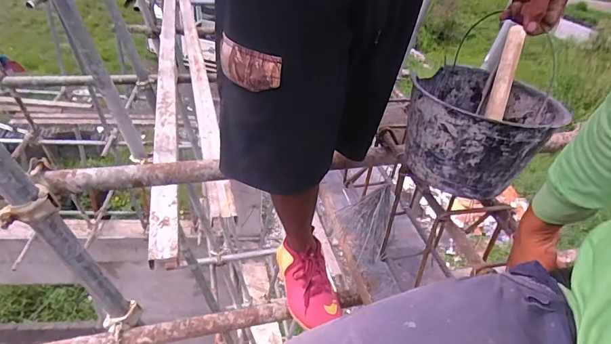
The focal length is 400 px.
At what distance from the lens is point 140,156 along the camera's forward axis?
1.323m

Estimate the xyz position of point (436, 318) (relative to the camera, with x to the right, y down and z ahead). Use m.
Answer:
(0.135, 0.151, 0.409)

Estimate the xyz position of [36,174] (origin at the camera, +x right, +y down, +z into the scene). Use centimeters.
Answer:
(-48.2, 0.4, 70.9)

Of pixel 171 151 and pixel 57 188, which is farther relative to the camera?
pixel 171 151

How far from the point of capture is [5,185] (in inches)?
24.87

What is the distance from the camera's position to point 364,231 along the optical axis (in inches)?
41.40

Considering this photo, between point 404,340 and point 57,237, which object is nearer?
point 404,340

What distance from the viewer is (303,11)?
1.736 feet

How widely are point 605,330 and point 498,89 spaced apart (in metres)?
0.484

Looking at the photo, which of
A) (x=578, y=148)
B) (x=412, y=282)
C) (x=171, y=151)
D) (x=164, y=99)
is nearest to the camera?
(x=578, y=148)

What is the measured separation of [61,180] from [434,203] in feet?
2.334

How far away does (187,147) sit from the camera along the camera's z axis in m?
2.761

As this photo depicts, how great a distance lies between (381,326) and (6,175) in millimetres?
612

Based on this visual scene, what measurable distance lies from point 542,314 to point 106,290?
0.803 meters

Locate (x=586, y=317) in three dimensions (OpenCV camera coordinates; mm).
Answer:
(264, 136, 372)

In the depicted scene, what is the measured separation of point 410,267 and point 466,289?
601mm

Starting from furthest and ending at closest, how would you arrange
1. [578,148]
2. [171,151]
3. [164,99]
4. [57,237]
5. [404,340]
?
[164,99] > [171,151] > [57,237] > [578,148] > [404,340]

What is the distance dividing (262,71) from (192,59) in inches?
53.06

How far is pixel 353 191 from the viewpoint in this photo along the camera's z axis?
1.178 meters

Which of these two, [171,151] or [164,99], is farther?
[164,99]

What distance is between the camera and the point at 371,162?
36.28 inches

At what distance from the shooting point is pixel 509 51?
29.14 inches

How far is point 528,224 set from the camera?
533 mm
